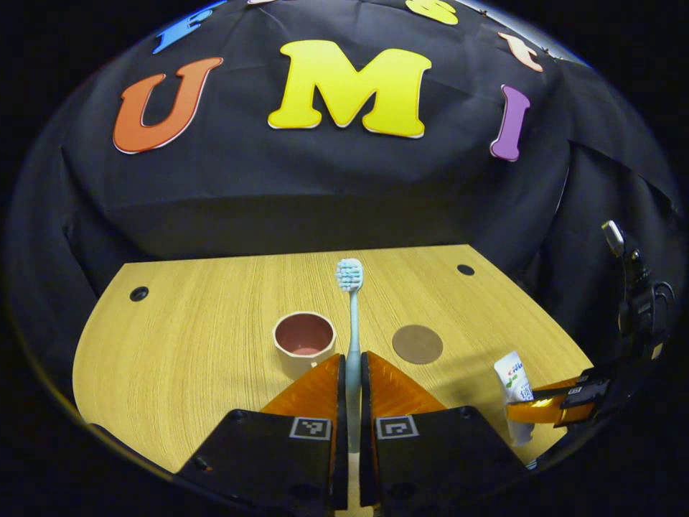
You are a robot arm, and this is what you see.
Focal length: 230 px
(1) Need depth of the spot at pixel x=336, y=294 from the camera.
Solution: 50.5 cm or so.
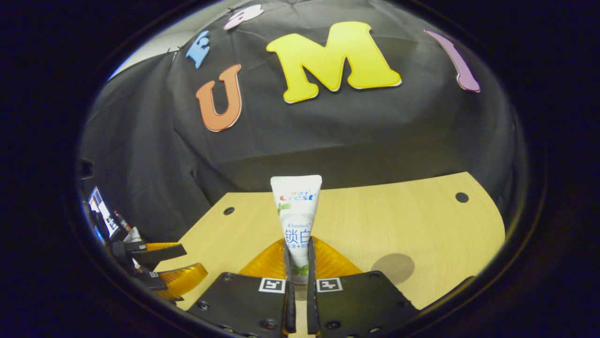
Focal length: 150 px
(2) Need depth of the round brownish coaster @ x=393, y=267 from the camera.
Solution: 21.7 cm or so.
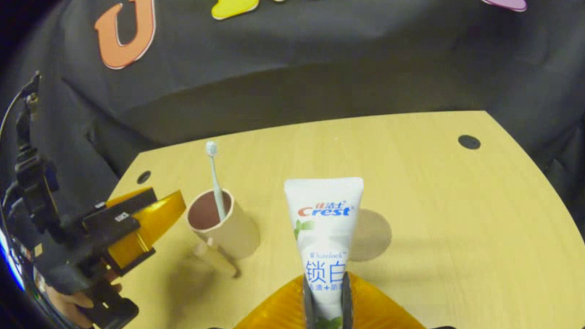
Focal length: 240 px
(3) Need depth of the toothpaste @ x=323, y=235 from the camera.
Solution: 12.4 cm or so.
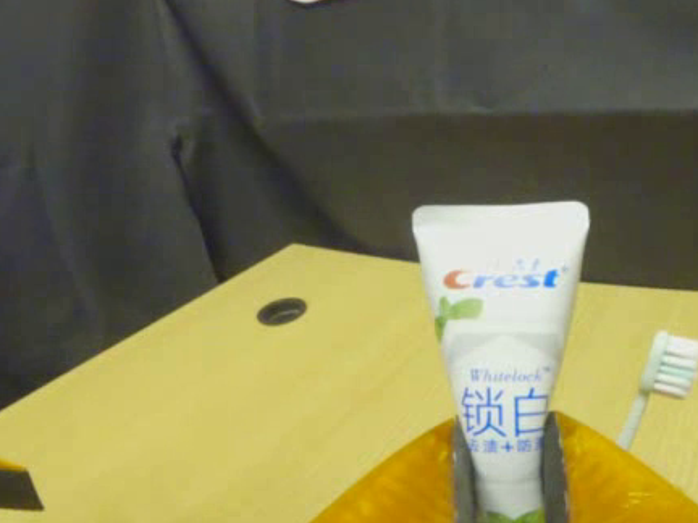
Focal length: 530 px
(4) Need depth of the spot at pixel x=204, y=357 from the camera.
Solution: 51.4 cm or so.
